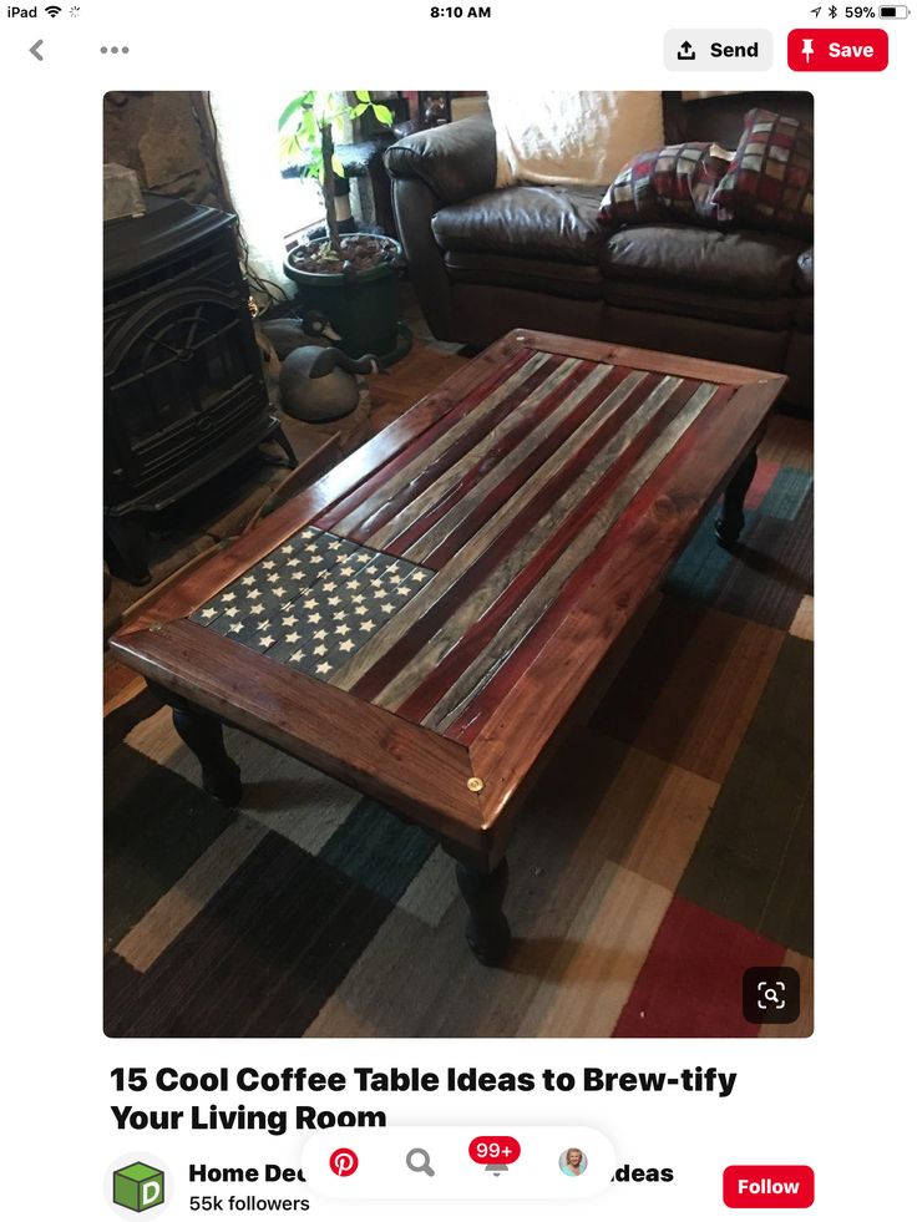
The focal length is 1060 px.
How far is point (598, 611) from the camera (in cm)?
169.7
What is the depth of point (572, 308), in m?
3.002
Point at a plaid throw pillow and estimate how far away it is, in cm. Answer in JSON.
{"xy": [668, 187], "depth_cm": 276.8}
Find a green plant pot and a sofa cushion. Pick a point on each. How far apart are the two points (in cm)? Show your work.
Green plant pot: at (356, 307), depth ≈ 318.8 cm
Sofa cushion: at (704, 259), depth ≈ 269.8 cm
Difference in the image plane ≈ 93.4 cm
Depth difference = 318.8 - 269.8 = 49.0 cm
Distance = √(difference in the image plane² + depth difference²) = √(93.4² + 49.0²) = 105.5 cm
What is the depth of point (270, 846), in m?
1.898
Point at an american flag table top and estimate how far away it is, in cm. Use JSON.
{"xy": [461, 576], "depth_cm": 178.2}
